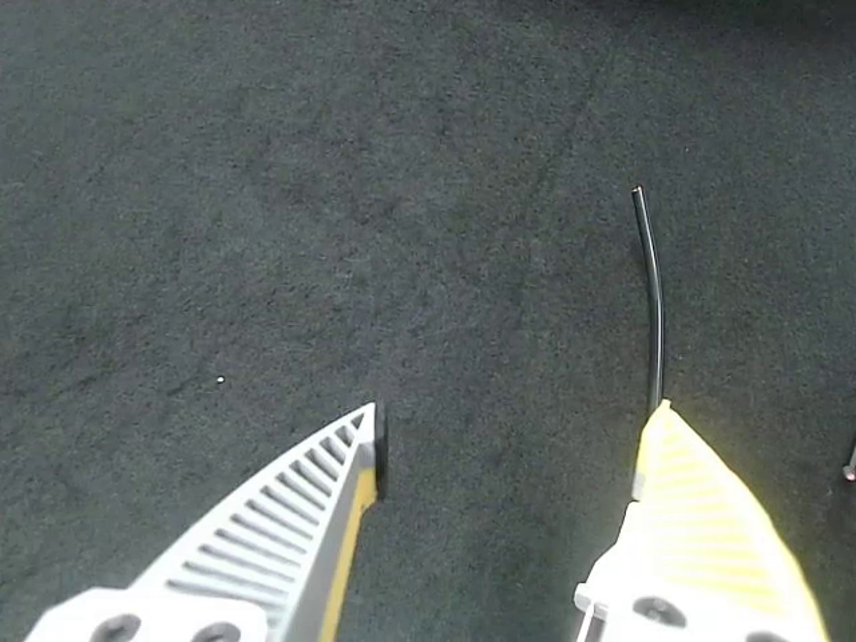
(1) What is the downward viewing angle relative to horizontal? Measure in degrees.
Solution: roughly 65°
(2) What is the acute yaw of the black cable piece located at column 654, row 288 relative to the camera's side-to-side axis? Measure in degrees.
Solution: roughly 86°
